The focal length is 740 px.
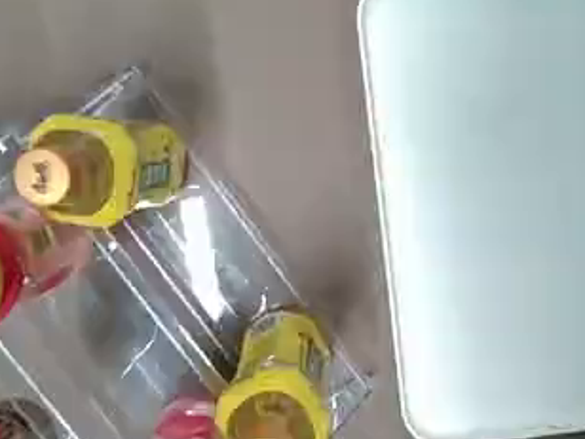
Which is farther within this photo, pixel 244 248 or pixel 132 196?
pixel 244 248

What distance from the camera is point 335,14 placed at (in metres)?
0.57

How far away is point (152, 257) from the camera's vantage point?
596 mm

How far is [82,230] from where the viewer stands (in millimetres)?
492

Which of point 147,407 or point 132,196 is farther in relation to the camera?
point 147,407

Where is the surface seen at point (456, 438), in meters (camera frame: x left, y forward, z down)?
(-0.136, 0.598, 0.181)

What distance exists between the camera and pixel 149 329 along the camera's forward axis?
23.68 inches

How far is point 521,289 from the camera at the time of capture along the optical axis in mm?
582

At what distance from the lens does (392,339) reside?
59.4 cm

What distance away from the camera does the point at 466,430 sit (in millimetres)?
597

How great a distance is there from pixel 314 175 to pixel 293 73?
81 millimetres

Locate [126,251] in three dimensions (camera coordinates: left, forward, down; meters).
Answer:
(0.132, 0.595, 0.026)

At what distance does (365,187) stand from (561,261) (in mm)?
167

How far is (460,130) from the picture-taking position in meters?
0.57

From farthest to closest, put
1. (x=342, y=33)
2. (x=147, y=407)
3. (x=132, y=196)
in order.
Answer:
(x=147, y=407), (x=342, y=33), (x=132, y=196)

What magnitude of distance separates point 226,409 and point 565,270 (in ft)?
0.99

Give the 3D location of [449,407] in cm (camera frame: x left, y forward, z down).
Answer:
(-12.9, 59.6, 15.5)

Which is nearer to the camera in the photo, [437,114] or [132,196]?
[132,196]

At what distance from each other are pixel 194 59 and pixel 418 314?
0.27 metres

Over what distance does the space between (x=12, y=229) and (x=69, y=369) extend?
23.7 centimetres

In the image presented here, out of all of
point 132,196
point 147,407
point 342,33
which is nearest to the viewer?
point 132,196

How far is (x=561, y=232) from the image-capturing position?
574 millimetres

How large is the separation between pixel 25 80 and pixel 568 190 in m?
0.43
